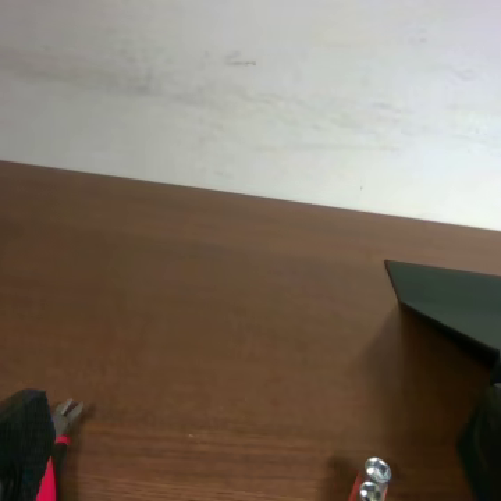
the red-handled pliers @ (67, 411) from gripper fingertips: 0.228 m.
